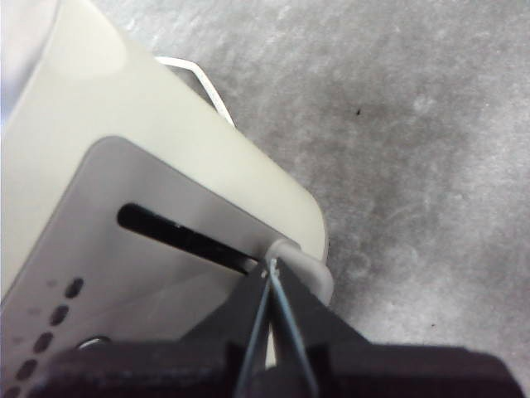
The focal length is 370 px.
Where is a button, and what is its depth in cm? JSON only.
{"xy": [307, 269], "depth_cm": 14.5}
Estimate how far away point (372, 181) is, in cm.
21.8
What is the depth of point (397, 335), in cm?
18.1
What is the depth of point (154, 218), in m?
0.110
